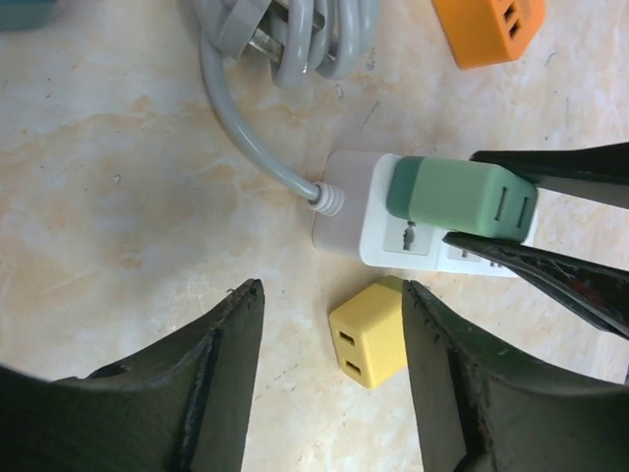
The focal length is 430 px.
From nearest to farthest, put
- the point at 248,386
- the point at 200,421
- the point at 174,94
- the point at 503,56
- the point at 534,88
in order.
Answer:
1. the point at 200,421
2. the point at 248,386
3. the point at 174,94
4. the point at 503,56
5. the point at 534,88

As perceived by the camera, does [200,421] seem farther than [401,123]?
No

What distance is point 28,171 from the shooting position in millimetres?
128

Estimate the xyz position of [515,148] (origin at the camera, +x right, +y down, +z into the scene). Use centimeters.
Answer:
(14.4, -6.2, 29.6)

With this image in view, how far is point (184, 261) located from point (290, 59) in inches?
3.23

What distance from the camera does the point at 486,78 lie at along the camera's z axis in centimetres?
25.9

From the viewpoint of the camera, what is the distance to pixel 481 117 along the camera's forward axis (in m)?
0.263

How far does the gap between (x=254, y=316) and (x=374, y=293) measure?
3.75 inches

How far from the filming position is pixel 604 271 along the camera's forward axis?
0.407ft

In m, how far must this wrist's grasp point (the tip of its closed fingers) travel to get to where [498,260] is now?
0.062

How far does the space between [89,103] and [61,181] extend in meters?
0.026

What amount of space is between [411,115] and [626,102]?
1.101 ft

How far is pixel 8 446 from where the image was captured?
38 millimetres

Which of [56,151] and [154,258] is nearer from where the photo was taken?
[56,151]

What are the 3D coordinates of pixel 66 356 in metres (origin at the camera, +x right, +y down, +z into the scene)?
(-0.082, 0.040, 0.143)

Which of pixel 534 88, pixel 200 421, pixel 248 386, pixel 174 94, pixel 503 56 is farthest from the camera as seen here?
pixel 534 88

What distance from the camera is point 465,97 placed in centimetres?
25.0

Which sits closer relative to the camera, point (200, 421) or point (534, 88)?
point (200, 421)

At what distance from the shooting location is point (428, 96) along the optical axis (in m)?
0.230

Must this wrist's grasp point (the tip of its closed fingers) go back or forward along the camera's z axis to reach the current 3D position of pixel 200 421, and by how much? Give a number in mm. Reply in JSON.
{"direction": "back", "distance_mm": 70}

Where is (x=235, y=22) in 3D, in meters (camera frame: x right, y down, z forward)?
(-0.024, -0.064, 0.128)

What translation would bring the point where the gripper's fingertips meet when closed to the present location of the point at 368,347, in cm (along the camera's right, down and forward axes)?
(1.8, 3.2, 4.6)

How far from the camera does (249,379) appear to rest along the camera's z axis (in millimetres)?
124

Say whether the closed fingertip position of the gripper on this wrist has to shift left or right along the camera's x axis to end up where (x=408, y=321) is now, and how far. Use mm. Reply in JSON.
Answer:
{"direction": "right", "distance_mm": 24}

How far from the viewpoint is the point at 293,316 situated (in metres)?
0.199

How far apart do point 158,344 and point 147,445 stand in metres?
0.035

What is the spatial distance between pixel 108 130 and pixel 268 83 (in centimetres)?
6.3
